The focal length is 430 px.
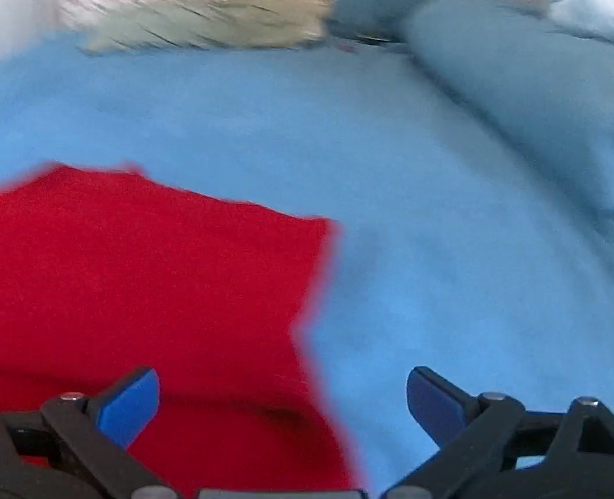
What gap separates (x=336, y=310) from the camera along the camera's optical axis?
22.8 centimetres

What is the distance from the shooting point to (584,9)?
1.394 ft

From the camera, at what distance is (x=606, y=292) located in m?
0.25

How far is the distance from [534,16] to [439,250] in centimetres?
59.8

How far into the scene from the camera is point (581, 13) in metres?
0.43

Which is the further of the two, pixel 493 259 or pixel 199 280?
pixel 493 259

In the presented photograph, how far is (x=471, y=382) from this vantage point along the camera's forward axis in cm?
19.0

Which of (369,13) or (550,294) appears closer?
(550,294)

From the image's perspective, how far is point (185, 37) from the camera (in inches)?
38.28

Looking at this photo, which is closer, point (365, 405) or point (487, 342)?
point (365, 405)

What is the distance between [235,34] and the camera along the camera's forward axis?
0.97 m

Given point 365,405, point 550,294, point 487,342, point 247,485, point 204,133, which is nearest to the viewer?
point 247,485

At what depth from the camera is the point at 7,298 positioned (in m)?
0.20

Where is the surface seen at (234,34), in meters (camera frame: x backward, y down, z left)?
(-0.973, -0.539, 0.172)

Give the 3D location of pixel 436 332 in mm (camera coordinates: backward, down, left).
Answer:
(-218, 43, -69)

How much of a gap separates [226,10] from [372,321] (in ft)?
3.39

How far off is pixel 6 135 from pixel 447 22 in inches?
30.04

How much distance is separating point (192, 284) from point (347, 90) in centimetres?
50.0

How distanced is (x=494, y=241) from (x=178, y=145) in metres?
0.30

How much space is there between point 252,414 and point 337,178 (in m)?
0.24

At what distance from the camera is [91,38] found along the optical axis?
0.97 meters

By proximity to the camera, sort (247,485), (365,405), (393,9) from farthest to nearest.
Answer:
(393,9)
(365,405)
(247,485)

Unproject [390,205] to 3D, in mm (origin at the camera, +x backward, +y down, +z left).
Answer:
(-329, -35, -65)
